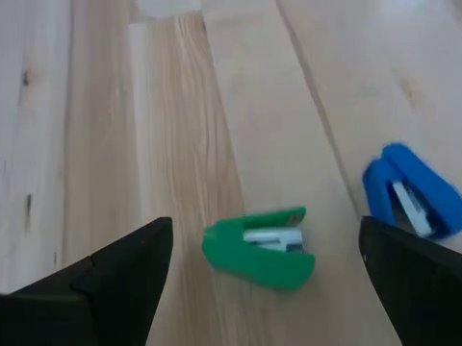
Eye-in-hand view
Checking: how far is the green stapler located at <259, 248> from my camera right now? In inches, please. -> 4.3 inches.
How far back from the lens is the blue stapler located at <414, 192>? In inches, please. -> 4.5 inches.
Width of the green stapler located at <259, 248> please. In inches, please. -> 1.3 inches.
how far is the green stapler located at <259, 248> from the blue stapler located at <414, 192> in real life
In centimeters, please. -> 6.1 centimeters.
